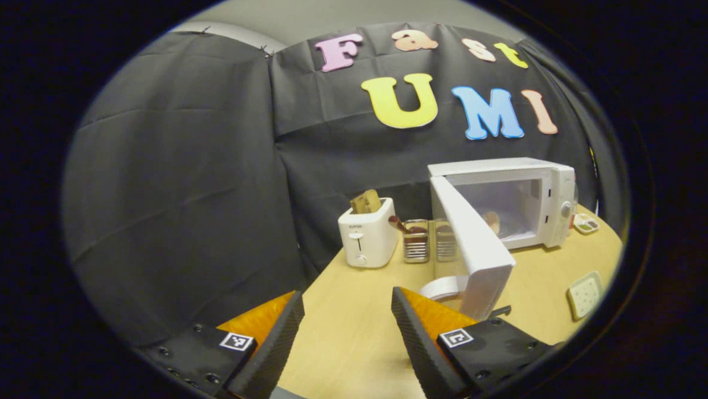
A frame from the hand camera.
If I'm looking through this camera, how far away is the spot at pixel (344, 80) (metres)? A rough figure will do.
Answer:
0.79 metres
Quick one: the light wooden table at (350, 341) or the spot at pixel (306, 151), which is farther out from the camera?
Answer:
The spot at pixel (306, 151)
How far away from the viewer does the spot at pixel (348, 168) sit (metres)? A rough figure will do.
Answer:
0.86 metres
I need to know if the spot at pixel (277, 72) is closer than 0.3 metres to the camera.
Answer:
Nope
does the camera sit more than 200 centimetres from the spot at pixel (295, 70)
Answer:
Nope
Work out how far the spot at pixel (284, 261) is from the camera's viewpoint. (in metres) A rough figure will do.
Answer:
0.80 metres
